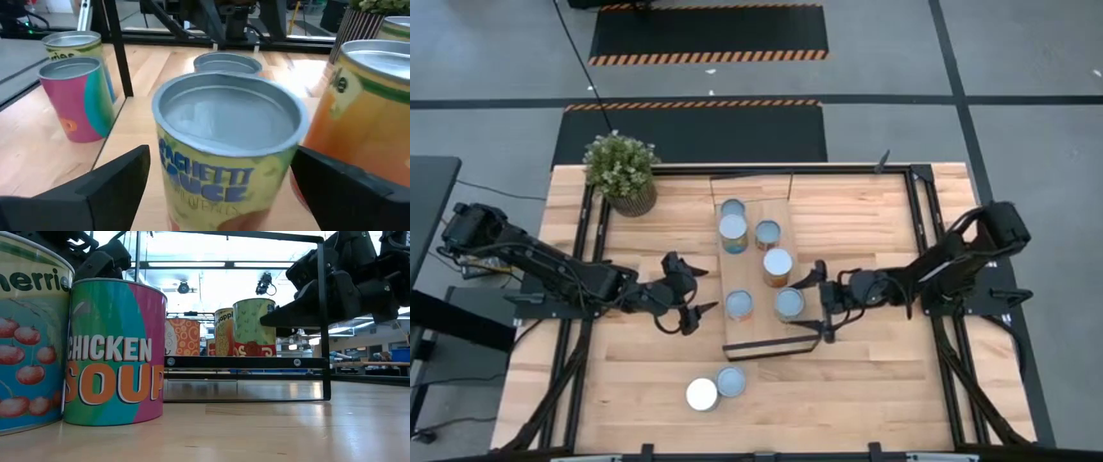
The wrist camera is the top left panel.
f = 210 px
The distance from the camera to the spot at pixel 329,9 is 152 inches.
Measured point to point, the spot at pixel 295,162 and the spot at pixel 201,192 are 2 inches apart.
Of the spot at pixel 71,78 and the spot at pixel 201,192, the one farther from the camera is the spot at pixel 71,78.
The estimated depth of the spot at pixel 295,162 from the camera is 4 inches.
The spot at pixel 408,146 appears at a camera distance of 3 inches.
Measured from the camera, the spot at pixel 134,83 is 15 inches away.
In the real scene, the spot at pixel 329,9 and the spot at pixel 283,206 are separated by 191 inches, point to point.
